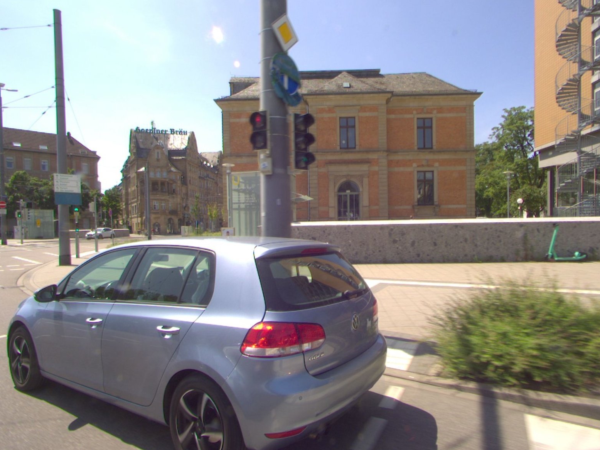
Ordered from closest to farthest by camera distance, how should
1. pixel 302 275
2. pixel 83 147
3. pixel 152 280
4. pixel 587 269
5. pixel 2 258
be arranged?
pixel 302 275 → pixel 152 280 → pixel 587 269 → pixel 2 258 → pixel 83 147

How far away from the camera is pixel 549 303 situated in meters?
4.38

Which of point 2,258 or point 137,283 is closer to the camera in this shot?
point 137,283

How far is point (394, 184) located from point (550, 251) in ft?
61.9

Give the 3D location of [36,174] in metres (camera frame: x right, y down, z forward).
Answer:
(-49.62, -9.17, 73.41)

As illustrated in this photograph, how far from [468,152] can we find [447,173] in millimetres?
2196

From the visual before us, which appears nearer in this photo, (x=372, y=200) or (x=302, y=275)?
(x=302, y=275)

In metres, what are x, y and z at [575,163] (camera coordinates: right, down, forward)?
(18.57, -3.99, 24.94)

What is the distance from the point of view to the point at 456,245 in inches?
477

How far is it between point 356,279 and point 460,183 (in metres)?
29.1

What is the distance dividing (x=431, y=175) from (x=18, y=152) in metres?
75.3

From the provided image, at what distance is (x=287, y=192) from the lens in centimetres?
581

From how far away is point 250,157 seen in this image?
30.4 m

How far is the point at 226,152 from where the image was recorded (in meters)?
30.7

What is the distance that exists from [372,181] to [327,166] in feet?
11.8

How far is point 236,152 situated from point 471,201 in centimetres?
1902

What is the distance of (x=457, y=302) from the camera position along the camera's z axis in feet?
22.3

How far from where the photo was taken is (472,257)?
12.0 meters

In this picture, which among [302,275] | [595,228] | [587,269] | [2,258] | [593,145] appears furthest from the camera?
[593,145]

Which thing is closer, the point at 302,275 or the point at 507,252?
the point at 302,275

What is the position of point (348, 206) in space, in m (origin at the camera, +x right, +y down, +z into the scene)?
(3.85, -1.40, 29.52)

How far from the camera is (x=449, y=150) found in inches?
1159

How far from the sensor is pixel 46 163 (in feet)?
246
